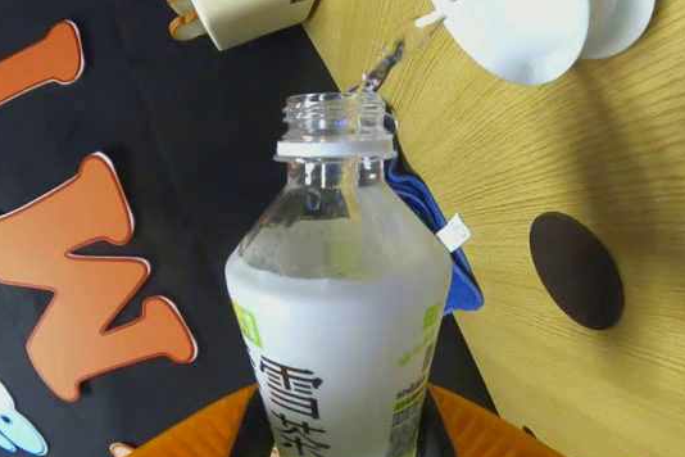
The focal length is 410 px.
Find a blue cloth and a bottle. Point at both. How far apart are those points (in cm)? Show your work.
Blue cloth: pixel (407, 182), depth ≈ 46.6 cm
Bottle: pixel (338, 266), depth ≈ 8.2 cm
Offset in the image plane ≈ 9.8 cm
Depth offset = 46.6 − 8.2 = 38.4 cm
Total distance = √(offset in the image plane² + depth offset²) = √(9.8² + 38.4²) = 39.6 cm
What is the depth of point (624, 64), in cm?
13.3
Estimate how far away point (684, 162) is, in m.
0.126
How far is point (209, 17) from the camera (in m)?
0.390
